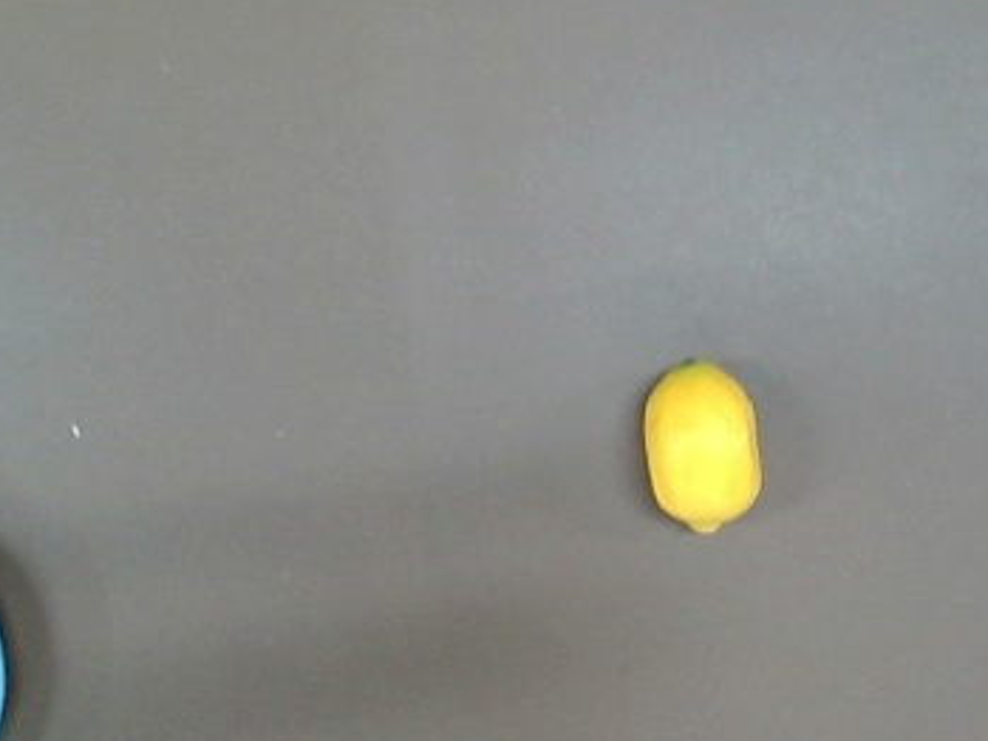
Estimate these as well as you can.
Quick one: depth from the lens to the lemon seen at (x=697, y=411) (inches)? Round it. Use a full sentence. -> The lemon seen at (x=697, y=411) has a depth from the camera of 22 inches.
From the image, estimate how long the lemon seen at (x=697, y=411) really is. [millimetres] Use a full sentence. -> In real life, the lemon seen at (x=697, y=411) is about 89 millimetres long.
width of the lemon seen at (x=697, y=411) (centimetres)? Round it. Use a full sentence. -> The real width of the lemon seen at (x=697, y=411) is roughly 6 centimetres.
